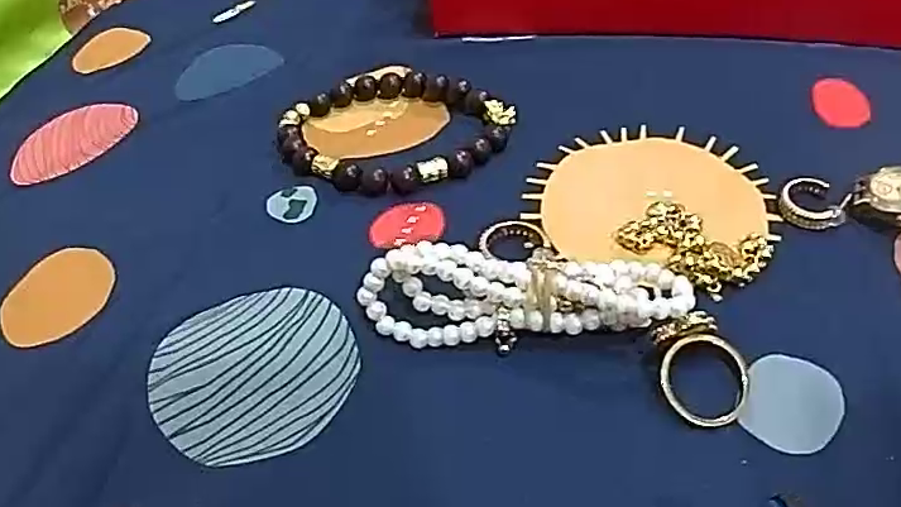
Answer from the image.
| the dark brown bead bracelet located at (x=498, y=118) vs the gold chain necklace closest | the gold chain necklace |
